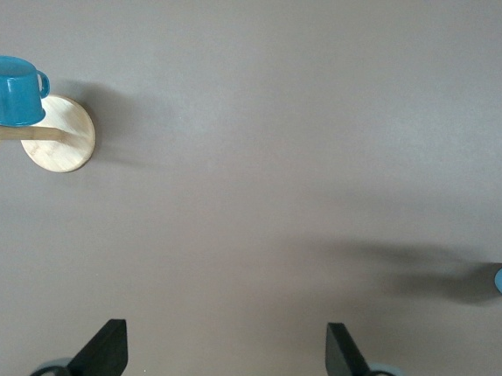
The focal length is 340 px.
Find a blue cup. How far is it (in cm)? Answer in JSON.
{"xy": [11, 80], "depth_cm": 42.7}
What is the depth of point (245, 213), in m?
0.61
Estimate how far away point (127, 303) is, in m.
0.65
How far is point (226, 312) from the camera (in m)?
0.65
